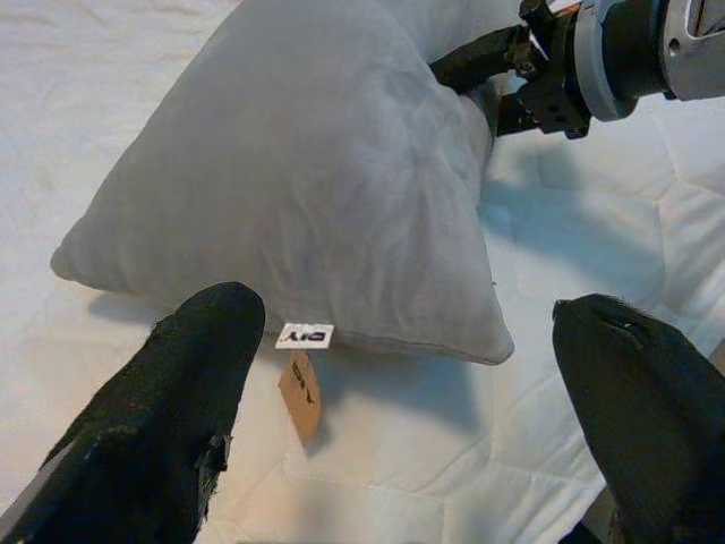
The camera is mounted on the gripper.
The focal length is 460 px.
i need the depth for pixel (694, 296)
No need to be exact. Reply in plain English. Relative to the camera, pixel (694, 296) sits at a depth of 0.36 metres.
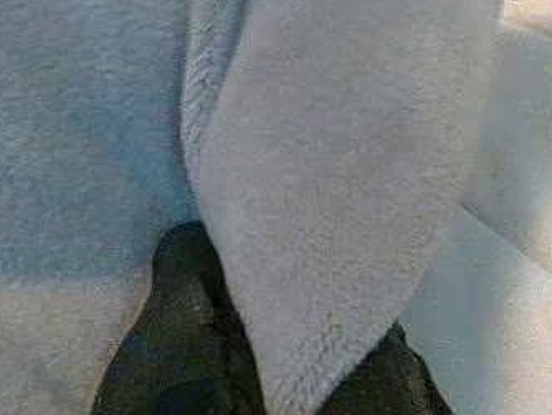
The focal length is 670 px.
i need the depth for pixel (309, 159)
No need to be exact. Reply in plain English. Relative to the camera, pixel (309, 159) sits at a depth of 0.07 metres.
